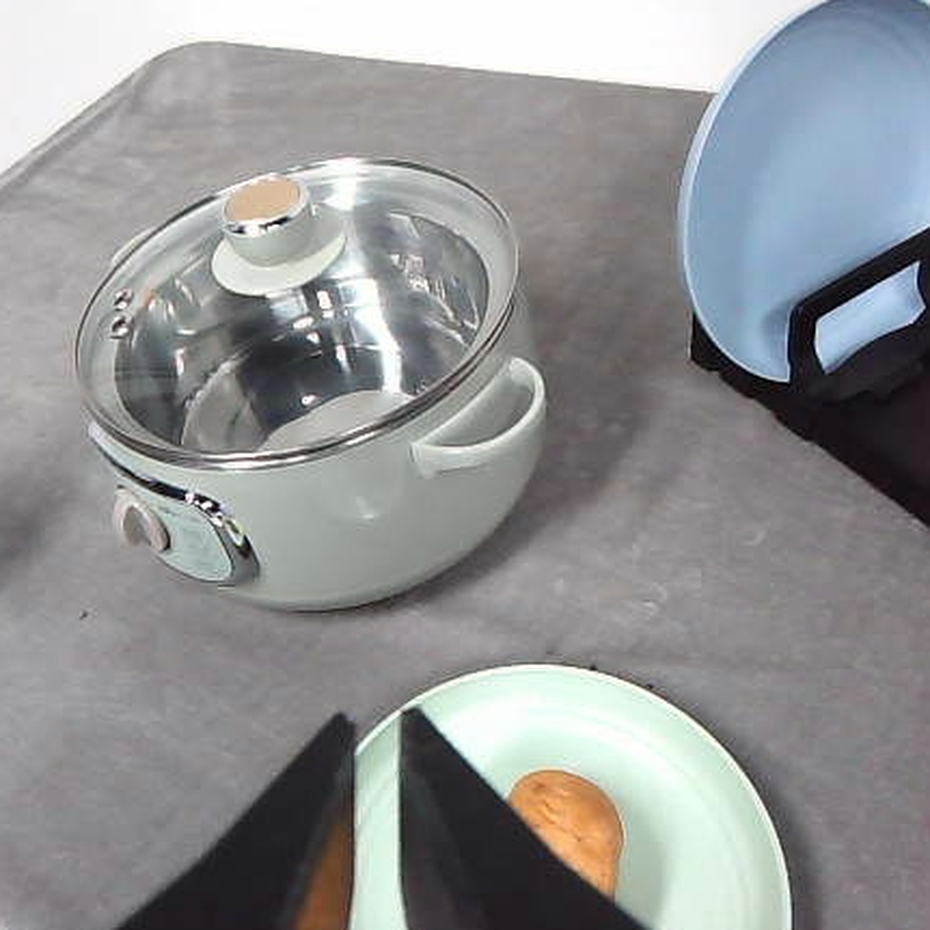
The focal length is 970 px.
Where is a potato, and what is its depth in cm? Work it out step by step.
Position in the image: (568, 829)
Endpoints: (529, 772), (619, 862)
Apparent size = sqrt((619 - 529)^2 + (862 - 772)^2) = 127 px
Physical size ≈ 5.1 cm
Distance from the camera = focal length * physical size / apparent size = 970 * 5.1 / 127 = 39.0 cm
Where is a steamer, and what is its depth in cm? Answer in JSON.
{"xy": [316, 406], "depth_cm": 61.3}
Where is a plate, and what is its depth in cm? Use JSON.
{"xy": [702, 881], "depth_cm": 41.0}
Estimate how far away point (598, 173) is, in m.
0.77
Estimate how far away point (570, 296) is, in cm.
67.7
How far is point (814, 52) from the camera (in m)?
0.50
